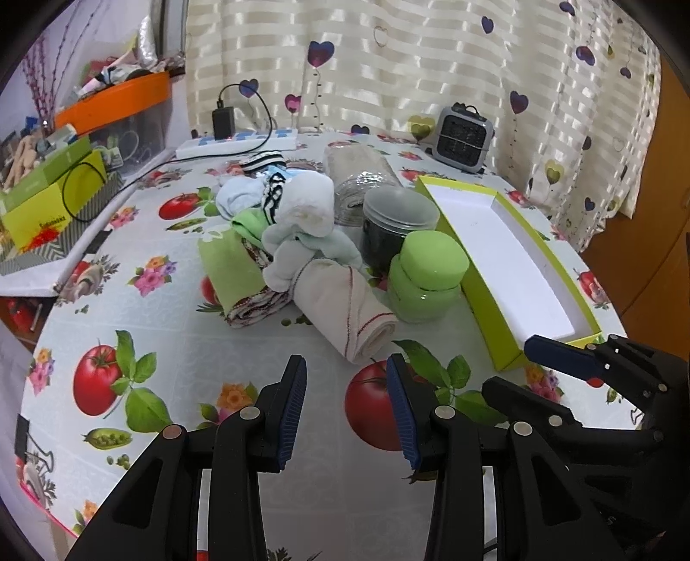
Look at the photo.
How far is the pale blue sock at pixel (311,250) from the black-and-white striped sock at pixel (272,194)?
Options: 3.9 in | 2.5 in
3.9 in
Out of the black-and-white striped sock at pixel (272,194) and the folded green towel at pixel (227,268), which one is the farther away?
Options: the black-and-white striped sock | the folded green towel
the black-and-white striped sock
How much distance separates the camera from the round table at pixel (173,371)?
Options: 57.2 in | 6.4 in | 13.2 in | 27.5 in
6.4 in
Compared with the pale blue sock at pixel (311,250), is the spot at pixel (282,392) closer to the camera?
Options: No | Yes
Yes
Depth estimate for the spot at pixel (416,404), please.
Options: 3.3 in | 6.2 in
3.3 in
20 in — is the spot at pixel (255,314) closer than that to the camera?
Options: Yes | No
Yes
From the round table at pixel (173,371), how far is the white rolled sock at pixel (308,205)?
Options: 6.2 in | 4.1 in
6.2 in
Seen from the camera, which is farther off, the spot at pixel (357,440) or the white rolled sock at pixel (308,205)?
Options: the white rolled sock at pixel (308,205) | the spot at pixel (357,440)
the white rolled sock at pixel (308,205)
